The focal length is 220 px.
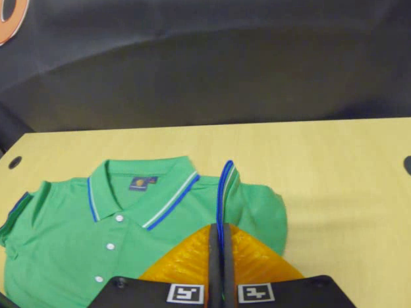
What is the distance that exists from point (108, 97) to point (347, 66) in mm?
428

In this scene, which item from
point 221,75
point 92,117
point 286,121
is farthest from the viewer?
point 92,117

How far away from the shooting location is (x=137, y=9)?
0.23 m

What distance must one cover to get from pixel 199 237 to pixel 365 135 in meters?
0.33

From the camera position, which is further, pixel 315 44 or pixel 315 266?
pixel 315 44

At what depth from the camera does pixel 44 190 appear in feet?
0.94

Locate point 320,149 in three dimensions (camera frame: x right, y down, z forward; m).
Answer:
(0.171, -0.004, 0.283)

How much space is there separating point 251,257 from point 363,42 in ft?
1.13

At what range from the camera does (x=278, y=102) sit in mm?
323

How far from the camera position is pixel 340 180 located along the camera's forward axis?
0.758ft

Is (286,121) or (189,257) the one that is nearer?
(189,257)

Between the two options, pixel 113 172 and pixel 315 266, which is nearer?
pixel 315 266

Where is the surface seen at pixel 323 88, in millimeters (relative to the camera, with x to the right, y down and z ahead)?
(190, -118, 285)

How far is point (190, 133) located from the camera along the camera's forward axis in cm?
37.3

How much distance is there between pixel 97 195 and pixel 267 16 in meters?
0.37

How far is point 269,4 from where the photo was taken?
0.20 metres

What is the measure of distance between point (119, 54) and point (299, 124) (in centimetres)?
33.9

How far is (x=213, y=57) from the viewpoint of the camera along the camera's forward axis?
279 millimetres

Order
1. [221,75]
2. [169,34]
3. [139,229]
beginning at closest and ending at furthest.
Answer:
[139,229]
[169,34]
[221,75]

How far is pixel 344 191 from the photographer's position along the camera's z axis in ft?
0.71

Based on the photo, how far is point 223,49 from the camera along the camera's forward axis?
0.27 metres

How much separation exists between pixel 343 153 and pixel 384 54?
203 millimetres

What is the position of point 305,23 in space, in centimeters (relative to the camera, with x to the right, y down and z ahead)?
(13.6, -20.0, 21.0)
